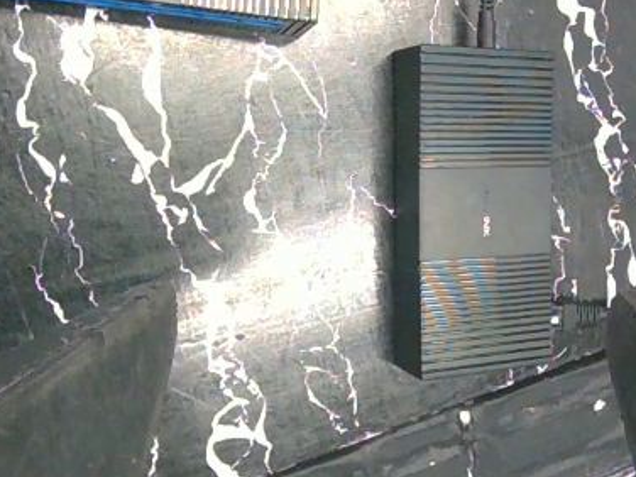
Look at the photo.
The true width of the matte-black ribbed box at <469, 92> is 6.9 cm.
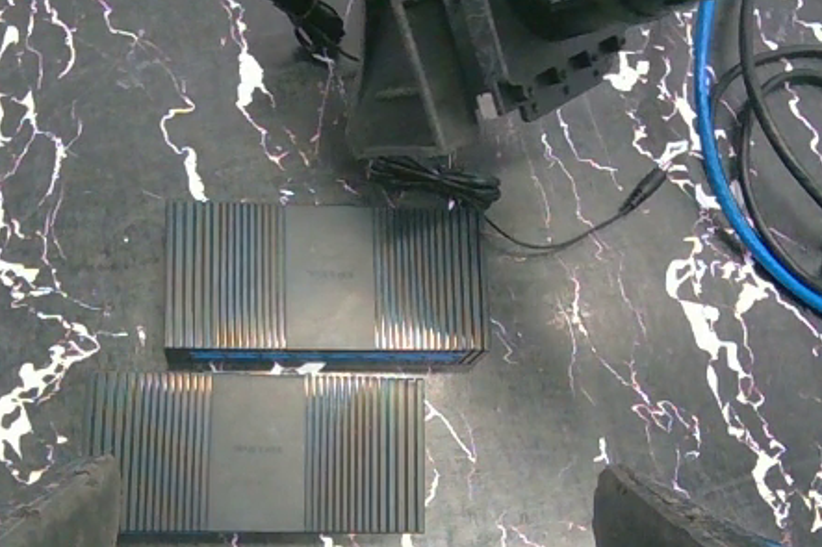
The true width of the ribbed black box at <338, 284> is 6.8 cm.
